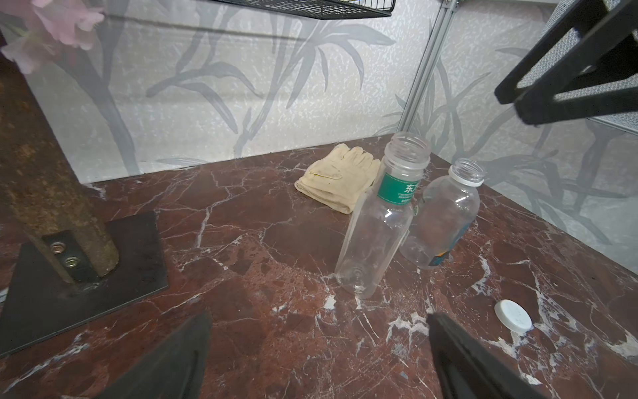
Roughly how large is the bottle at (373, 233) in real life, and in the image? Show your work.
Actual size ≈ 20.5 cm
Edges: (348, 291), (417, 135)
Apparent size = √((417 - 348)² + (291 - 135)²) = 171 px
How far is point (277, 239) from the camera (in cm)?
36.0
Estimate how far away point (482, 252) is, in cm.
41.0
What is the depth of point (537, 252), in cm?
43.4
